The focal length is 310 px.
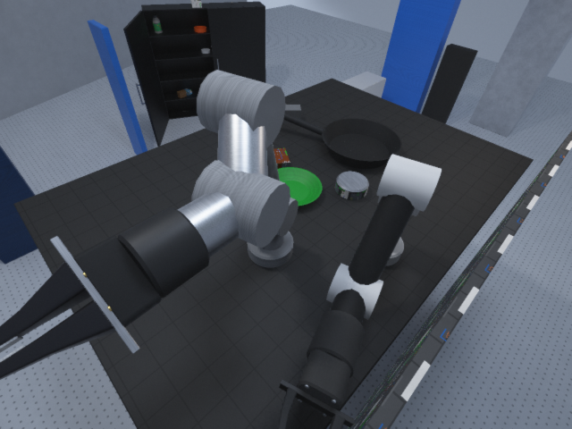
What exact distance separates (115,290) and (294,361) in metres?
0.354

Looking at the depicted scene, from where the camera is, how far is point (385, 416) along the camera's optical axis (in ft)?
1.168

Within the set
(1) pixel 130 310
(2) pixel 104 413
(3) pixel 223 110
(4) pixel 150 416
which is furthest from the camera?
(2) pixel 104 413

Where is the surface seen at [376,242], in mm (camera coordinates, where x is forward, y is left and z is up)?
(469, -137, -43)

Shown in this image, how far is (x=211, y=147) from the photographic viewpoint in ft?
3.108

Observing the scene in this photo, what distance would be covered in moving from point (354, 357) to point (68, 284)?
33.2cm

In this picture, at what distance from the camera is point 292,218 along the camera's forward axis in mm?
599

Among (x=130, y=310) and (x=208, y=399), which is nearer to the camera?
(x=130, y=310)

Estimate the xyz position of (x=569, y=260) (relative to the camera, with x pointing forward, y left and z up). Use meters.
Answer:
(1.799, -1.644, -0.267)

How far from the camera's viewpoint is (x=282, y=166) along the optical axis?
2.891 feet

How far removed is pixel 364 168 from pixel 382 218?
1.515 feet

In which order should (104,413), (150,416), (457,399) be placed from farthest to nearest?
1. (457,399)
2. (104,413)
3. (150,416)

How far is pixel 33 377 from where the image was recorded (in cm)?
125.5

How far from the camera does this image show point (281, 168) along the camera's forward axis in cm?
85.0

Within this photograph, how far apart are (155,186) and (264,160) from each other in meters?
0.561

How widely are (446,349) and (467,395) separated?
18.5 centimetres

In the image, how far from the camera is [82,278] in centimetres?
25.0

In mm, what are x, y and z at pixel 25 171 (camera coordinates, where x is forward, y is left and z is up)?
(2168, 1819, 303)

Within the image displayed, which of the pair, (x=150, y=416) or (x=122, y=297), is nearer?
(x=122, y=297)

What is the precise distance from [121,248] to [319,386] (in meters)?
0.265

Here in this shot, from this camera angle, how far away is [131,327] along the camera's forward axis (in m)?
0.545

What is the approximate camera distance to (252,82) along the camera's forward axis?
353mm
